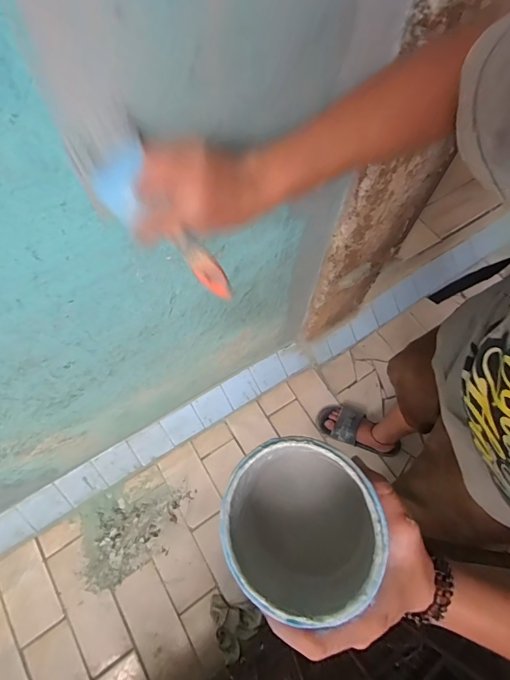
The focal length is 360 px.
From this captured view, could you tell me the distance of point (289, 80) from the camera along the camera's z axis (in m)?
0.410

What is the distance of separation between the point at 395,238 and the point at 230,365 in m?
0.588

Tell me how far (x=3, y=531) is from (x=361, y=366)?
48.18 inches

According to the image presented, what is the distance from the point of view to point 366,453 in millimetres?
1203

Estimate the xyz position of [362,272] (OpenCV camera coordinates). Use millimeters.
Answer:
(280, -174, 932)

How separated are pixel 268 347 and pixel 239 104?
83.3 centimetres

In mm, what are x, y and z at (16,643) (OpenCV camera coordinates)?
(-648, 825, 1020)

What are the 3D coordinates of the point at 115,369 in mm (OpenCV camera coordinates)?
(-284, 61, 750)

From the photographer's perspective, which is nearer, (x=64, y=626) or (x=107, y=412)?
(x=107, y=412)

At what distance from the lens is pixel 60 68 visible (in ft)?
0.928

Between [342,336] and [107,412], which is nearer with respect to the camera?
[107,412]

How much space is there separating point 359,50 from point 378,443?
1.013 meters

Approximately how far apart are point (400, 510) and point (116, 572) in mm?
1101

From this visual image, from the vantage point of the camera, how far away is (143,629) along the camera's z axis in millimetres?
1023

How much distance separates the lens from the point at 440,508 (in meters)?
0.632

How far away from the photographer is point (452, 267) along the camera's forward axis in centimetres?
147.1

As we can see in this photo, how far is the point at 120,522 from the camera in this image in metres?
1.119

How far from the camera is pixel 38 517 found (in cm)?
108.8

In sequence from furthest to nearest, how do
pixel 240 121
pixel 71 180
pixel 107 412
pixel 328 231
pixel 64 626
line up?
1. pixel 64 626
2. pixel 107 412
3. pixel 328 231
4. pixel 240 121
5. pixel 71 180

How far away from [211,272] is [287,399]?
3.156 ft

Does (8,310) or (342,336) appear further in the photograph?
(342,336)

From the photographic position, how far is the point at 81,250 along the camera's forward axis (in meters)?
0.447

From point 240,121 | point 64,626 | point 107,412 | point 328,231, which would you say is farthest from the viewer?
point 64,626
